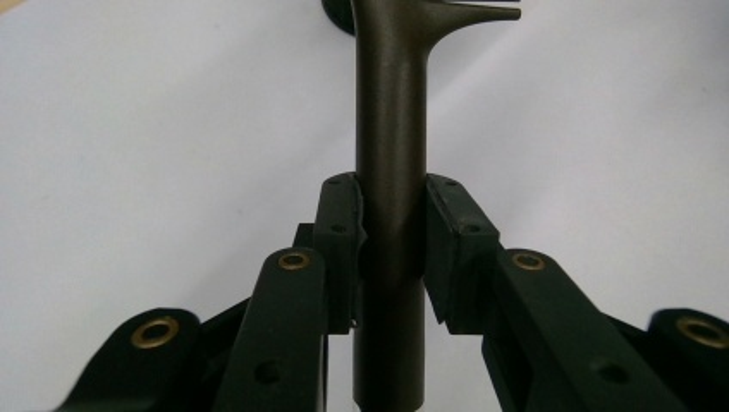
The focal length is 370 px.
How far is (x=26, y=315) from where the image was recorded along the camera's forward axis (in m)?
0.193

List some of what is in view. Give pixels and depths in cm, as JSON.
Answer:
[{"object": "comb handle", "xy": [391, 129], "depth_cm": 8.2}]

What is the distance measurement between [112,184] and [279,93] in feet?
0.372

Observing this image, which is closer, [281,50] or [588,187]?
[588,187]

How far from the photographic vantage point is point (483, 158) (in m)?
0.229

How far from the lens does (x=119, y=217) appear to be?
0.694 feet

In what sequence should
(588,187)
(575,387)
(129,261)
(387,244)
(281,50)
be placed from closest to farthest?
1. (575,387)
2. (387,244)
3. (129,261)
4. (588,187)
5. (281,50)

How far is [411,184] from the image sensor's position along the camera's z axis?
0.084 metres

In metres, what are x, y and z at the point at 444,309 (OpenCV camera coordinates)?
(0.017, 0.022, 0.078)

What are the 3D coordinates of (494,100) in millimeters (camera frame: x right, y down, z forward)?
(84, -69, 243)

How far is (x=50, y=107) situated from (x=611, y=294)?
0.354m

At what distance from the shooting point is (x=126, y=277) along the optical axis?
7.91 inches

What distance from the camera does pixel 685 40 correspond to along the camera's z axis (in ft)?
0.862

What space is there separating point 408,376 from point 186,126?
210 mm

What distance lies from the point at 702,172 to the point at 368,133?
254 mm

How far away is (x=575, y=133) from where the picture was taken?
0.236 m

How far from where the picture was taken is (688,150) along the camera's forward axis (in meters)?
0.234

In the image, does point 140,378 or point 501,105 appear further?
point 501,105
